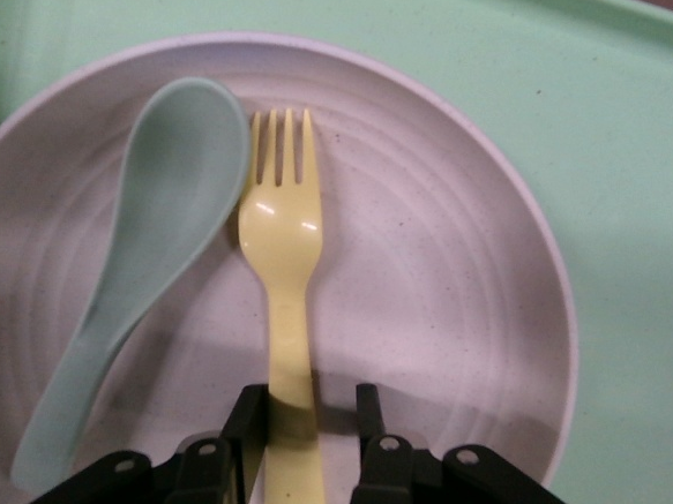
Not the pixel distance, the real one: how far is the spot at 492,277 from the spot at 55,50 (cm)?
=> Roughly 16.4 centimetres in a straight line.
From where this photo was taken, how far away is the spot at 498,480 (cm)?
=> About 10.0 centimetres from the camera.
From where this photo was taken, how far away is the spot at 621,429 (cm)?
=> Close to 16.4 centimetres.
